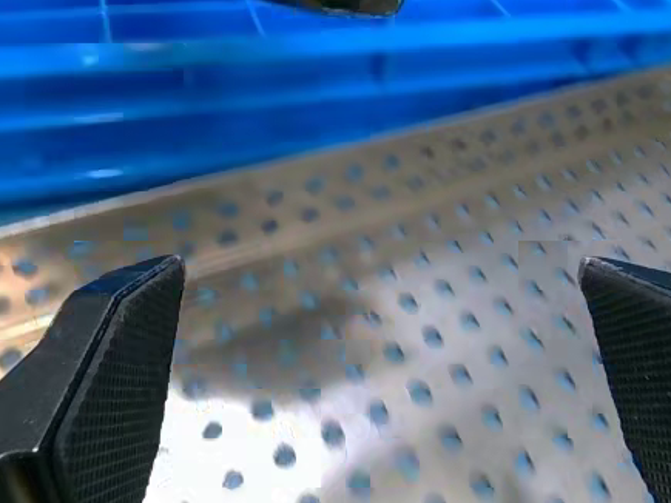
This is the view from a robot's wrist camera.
Operator: How far is point column 483, row 332 from me, looking through this camera in centimetres? Return JSON.
Robot: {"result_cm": 19.6}
Operator: How far is point column 566, row 8 from me, looking through this camera in centimetres? Return JSON.
Robot: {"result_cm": 27.8}
Operator: How far is point column 360, row 252 from me, looking through this camera in centimetres? Return JSON.
Robot: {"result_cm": 20.9}
Operator: How far is point column 263, row 301 from me, looking through this camera in centimetres? Return JSON.
Robot: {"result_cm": 19.0}
Operator: How far is point column 637, row 173 from me, looking through this camera in centimetres? Return JSON.
Robot: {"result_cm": 26.1}
